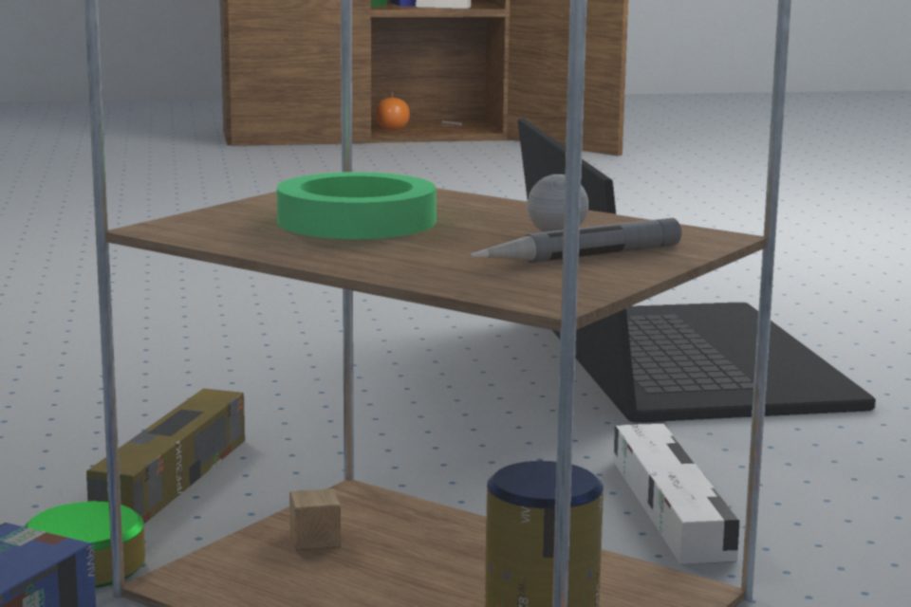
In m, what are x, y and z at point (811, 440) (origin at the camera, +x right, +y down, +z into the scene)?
(0.318, 0.122, 1.435)

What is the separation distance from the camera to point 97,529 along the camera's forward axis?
1138mm

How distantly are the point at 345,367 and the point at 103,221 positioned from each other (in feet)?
0.986

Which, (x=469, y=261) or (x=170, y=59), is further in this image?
(x=170, y=59)

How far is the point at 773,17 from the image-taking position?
3.649 m

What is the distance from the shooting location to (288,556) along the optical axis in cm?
116.6

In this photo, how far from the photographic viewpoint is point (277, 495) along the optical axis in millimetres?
1296

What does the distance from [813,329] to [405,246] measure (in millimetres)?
880

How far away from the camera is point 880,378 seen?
161.2cm

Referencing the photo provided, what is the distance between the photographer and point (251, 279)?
197.1 centimetres

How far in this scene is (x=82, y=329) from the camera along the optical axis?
1.750m

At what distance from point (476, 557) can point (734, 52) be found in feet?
8.765

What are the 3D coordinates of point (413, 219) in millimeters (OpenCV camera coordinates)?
(-28, -55, 1049)

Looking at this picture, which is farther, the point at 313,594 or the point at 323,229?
the point at 313,594

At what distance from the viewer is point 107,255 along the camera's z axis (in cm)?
105.0

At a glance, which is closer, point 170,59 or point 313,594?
point 313,594

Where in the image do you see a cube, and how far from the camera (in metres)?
(315,519), 1.172 metres

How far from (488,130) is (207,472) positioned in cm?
176.9
